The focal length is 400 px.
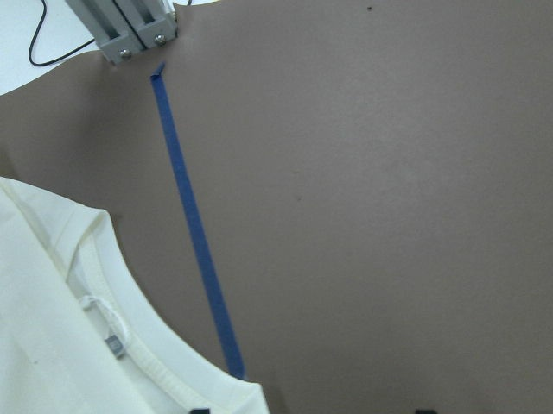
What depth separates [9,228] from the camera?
299 millimetres

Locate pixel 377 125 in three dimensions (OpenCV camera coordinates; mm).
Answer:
(70, -57, 281)

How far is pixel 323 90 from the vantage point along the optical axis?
30.2cm

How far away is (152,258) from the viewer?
27.5 centimetres

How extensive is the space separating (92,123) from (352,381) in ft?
0.93

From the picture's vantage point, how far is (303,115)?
29.7cm

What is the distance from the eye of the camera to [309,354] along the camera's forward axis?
9.05 inches

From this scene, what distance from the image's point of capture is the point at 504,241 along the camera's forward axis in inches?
9.20

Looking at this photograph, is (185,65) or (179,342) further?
(185,65)

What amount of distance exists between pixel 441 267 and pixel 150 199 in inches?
7.99

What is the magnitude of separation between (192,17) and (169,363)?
0.948ft

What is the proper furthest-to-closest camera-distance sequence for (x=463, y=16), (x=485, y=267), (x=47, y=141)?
(x=47, y=141)
(x=463, y=16)
(x=485, y=267)

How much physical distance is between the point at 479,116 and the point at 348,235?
12.1 centimetres

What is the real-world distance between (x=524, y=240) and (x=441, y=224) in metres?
0.05

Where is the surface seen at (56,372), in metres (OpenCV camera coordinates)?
(-0.142, 0.107, 0.255)

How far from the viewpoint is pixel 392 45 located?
0.31 metres

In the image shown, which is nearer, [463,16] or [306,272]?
[306,272]

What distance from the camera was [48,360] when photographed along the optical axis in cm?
26.0

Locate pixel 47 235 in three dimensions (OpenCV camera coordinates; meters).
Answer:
(-0.172, 0.022, 0.298)

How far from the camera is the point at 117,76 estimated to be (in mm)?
351

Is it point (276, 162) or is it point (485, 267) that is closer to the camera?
point (485, 267)

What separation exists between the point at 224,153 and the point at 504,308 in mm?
205

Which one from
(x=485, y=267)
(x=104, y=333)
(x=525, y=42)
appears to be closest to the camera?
(x=485, y=267)
